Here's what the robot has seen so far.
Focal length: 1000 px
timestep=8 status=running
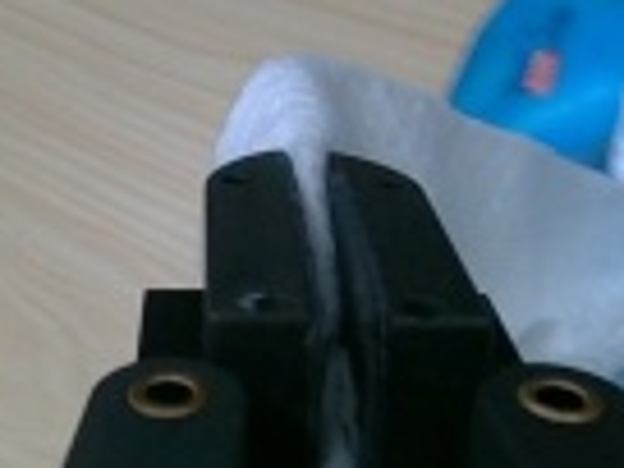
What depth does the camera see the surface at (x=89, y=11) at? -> About 14.2 inches.
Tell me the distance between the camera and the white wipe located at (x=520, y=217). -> About 5.8 inches.
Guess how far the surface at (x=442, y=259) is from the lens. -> About 3.4 inches.
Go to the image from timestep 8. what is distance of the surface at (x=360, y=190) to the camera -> About 3.9 inches.
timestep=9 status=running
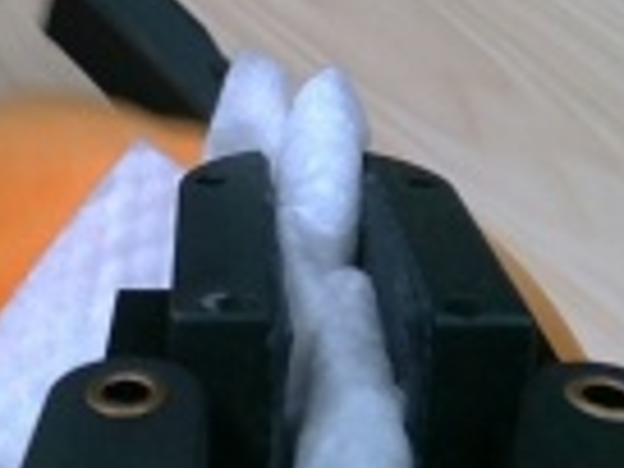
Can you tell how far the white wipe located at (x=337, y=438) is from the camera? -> About 3.3 inches.
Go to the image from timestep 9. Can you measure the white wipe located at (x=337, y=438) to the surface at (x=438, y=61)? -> About 8.9 inches.
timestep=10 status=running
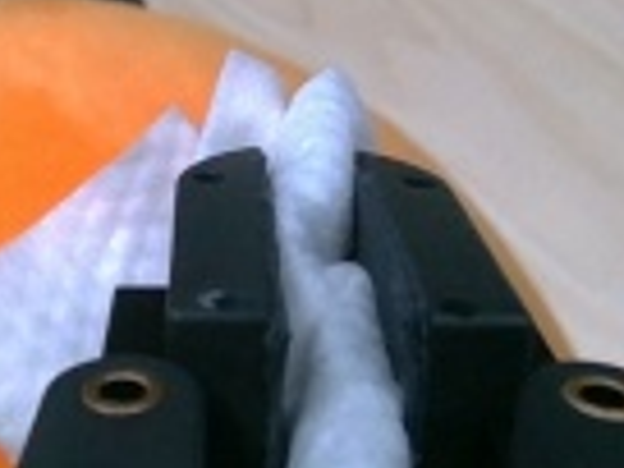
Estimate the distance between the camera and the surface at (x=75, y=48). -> About 5.1 inches.
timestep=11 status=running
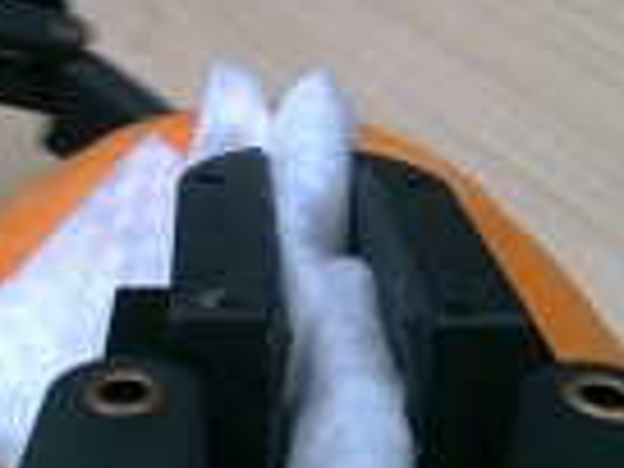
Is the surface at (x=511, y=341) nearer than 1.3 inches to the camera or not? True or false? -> False.
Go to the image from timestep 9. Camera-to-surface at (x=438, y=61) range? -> About 11.7 inches.
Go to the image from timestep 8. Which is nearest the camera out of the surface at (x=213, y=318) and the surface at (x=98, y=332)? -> The surface at (x=213, y=318).
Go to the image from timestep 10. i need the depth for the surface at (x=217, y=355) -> About 2.9 inches.
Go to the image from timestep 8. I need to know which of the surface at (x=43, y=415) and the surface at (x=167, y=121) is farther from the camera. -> The surface at (x=167, y=121).
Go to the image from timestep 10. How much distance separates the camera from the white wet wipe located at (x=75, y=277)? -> About 4.0 inches.
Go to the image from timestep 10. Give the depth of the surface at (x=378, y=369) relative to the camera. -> About 3.5 inches.
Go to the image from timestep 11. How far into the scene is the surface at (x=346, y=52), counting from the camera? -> About 13.9 inches.
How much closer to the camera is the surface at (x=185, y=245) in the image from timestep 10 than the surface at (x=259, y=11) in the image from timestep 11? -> 11.4 inches.
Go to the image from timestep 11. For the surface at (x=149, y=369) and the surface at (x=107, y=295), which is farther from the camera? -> The surface at (x=107, y=295).
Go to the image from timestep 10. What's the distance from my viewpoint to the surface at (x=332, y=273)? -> About 3.9 inches.
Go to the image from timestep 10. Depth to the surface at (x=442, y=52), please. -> About 11.2 inches.
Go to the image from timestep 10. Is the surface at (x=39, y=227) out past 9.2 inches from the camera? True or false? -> False.
